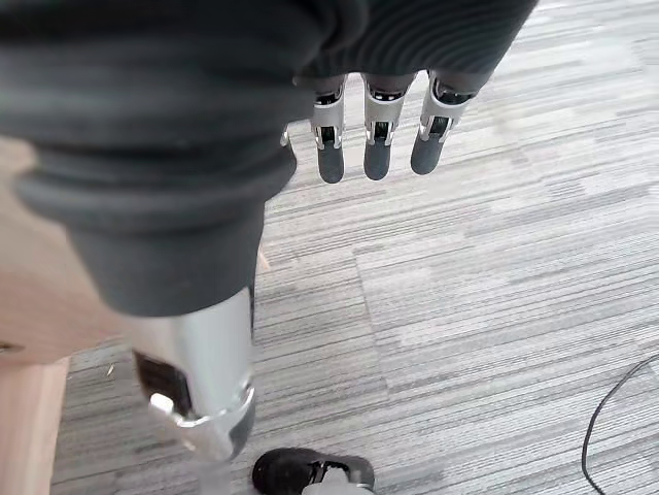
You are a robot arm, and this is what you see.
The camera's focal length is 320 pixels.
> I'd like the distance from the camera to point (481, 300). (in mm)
541
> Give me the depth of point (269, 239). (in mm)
603
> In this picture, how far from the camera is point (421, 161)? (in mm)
171
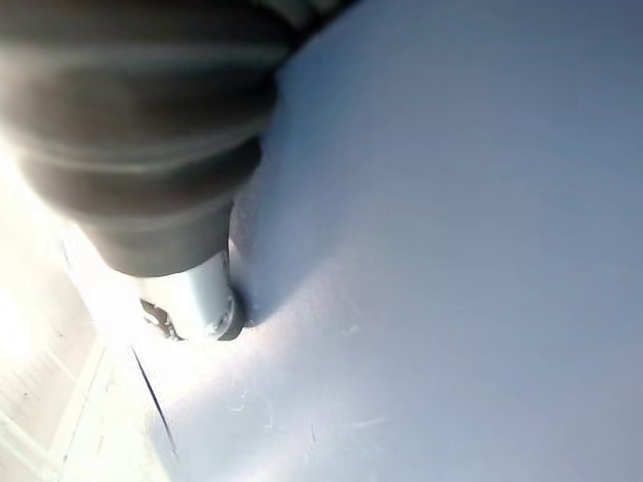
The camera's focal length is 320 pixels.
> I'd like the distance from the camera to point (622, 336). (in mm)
50
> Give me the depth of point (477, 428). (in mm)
85
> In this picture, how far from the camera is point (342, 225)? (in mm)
85
